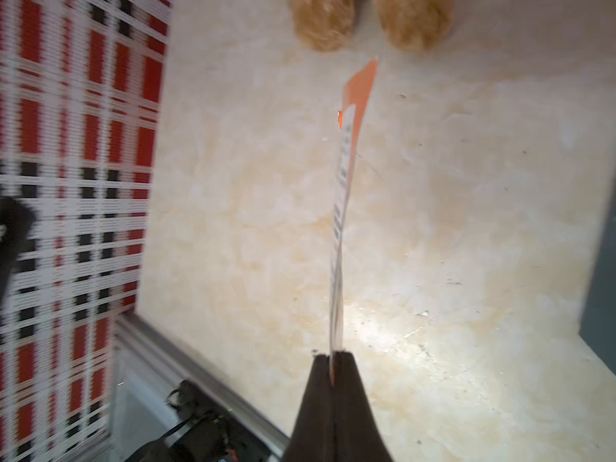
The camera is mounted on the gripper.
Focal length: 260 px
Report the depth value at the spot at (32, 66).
15.0 inches or so.

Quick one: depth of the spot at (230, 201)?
About 15.8 inches.

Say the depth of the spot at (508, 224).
8.9 inches, roughly.

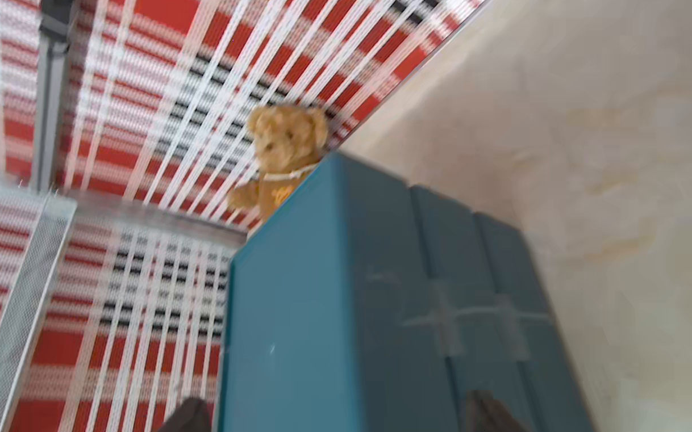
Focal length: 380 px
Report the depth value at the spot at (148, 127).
27.3 inches or so.

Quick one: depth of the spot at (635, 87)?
About 13.0 inches.

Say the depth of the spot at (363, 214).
9.6 inches, roughly.

